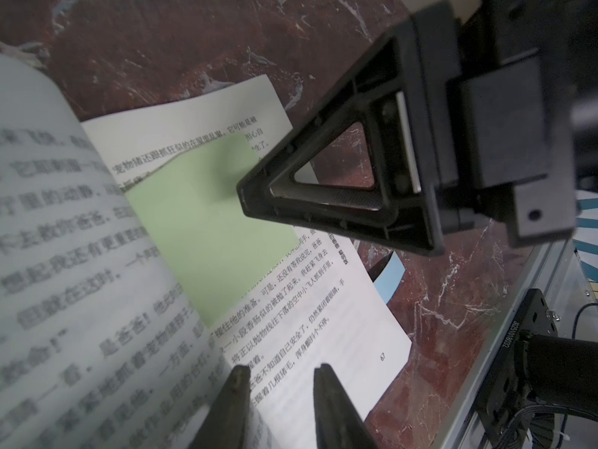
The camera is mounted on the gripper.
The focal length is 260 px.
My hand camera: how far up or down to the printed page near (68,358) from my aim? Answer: up by 0.030 m
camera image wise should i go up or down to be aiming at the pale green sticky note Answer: up
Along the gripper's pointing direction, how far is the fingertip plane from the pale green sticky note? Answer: 0.055 m
